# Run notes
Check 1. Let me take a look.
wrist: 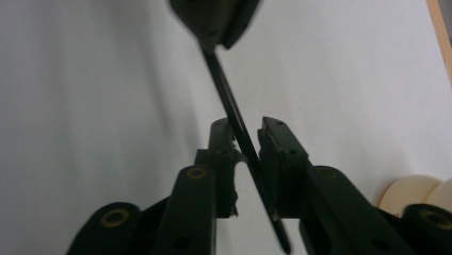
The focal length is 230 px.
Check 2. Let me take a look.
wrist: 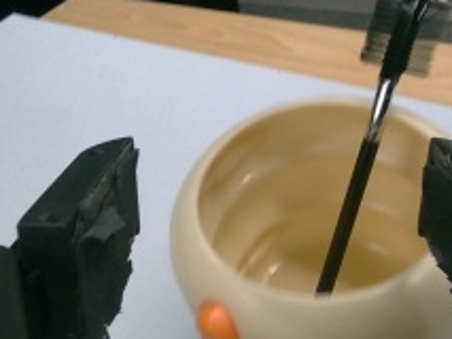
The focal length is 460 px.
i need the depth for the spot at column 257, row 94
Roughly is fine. 14 in
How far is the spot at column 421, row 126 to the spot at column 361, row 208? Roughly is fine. 2 in
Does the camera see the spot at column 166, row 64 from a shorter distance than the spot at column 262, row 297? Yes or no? no
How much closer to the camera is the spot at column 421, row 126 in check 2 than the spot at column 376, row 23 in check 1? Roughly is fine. 4 in
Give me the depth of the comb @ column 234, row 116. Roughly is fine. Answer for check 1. 4 in
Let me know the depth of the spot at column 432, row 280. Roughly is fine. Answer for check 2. 5 in
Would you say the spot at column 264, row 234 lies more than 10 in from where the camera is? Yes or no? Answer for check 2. no
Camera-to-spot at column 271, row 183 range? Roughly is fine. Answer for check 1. 3 in
